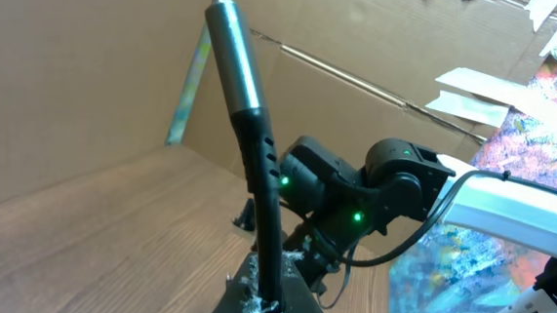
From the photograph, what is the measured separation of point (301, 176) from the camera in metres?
0.329

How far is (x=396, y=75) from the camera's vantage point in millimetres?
830

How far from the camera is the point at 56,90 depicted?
0.584m

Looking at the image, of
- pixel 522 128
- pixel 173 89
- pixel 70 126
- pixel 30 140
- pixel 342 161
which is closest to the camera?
pixel 342 161

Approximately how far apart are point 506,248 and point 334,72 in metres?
0.678

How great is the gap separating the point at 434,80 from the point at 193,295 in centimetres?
74.9

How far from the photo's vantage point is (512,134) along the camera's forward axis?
78.8 cm

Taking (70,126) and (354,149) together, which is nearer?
(70,126)

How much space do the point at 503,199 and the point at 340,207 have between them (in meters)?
0.152

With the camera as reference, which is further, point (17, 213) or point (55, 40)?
point (17, 213)

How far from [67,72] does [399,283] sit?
41.12 inches

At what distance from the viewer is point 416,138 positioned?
853mm

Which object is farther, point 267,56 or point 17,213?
point 267,56

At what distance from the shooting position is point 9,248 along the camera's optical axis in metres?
0.525

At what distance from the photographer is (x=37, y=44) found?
511mm

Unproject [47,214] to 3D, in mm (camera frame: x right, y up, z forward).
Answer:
(-457, -114, 615)

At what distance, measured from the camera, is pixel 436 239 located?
0.929m

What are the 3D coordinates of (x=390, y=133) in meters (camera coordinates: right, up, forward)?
(0.307, 0.064, 0.870)

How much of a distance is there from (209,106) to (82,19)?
50.3 centimetres

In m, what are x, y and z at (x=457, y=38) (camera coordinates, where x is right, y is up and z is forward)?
(0.432, 0.286, 0.766)

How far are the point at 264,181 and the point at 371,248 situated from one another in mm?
996

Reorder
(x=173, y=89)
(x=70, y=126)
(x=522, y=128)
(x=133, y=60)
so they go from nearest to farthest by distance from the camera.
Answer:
(x=70, y=126) < (x=133, y=60) < (x=522, y=128) < (x=173, y=89)

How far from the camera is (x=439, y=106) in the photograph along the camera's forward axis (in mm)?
816
